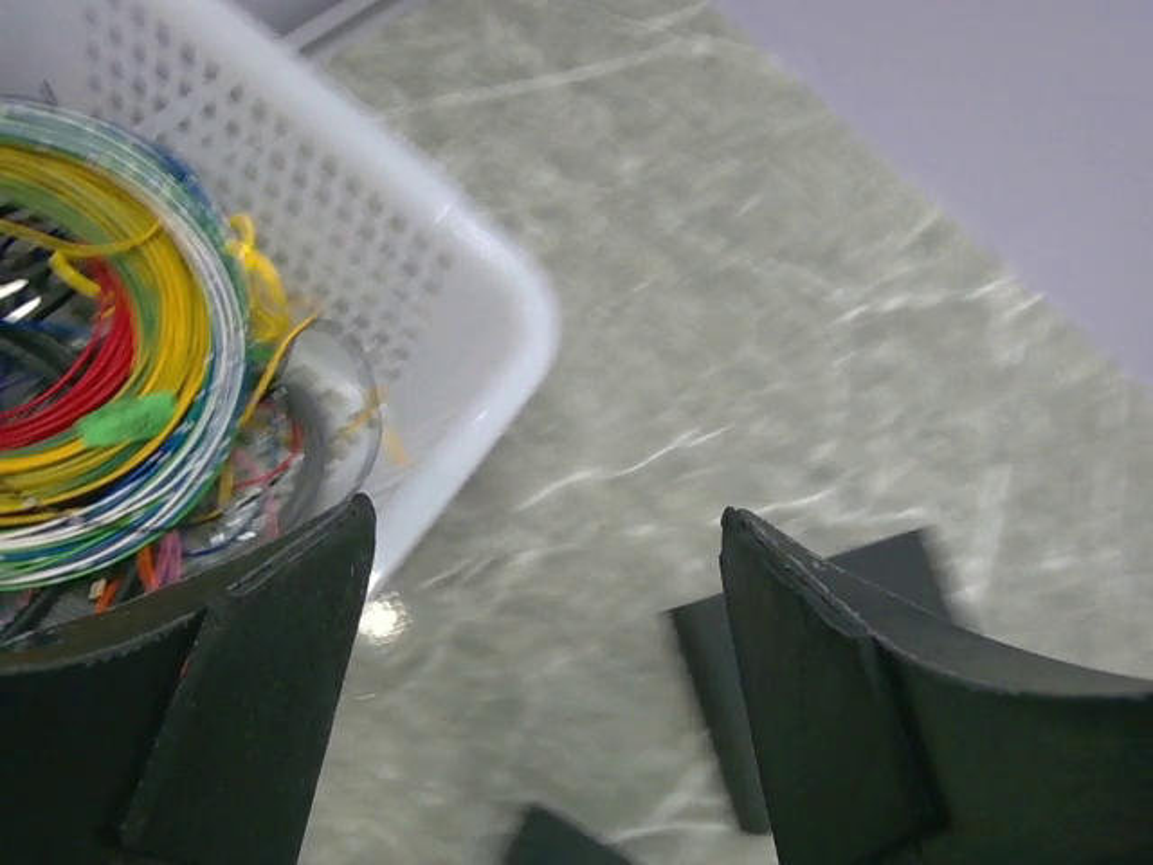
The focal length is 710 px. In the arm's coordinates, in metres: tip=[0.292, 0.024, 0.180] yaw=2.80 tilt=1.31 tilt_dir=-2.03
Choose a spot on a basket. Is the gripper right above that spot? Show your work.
Basket: pixel (363, 226)
Where the gripper would land: (405, 625)
Gap right in the image ≈ -0.043 m
Gap up in the image ≈ 0.128 m
Image right, in the arm's axes = (cos(yaw), sin(yaw)) = (cos(2.80), sin(2.80)) = (-0.942, 0.335)
Image up, in the arm's axes = (-sin(yaw), cos(yaw)) = (-0.335, -0.942)
Move = gap right × image right + gap up × image up = -0.043 × (-0.942, 0.335) + 0.128 × (-0.335, -0.942) = (-0.002, -0.135) m
Goal = tip + move = (0.292, 0.024) + (-0.002, -0.135) = (0.290, -0.111) m
Length of the move = √((-0.002)² + (-0.135)²) = 0.135 m
Lined up (within 0.02 m)? 0.135 ≥ 0.02, so no
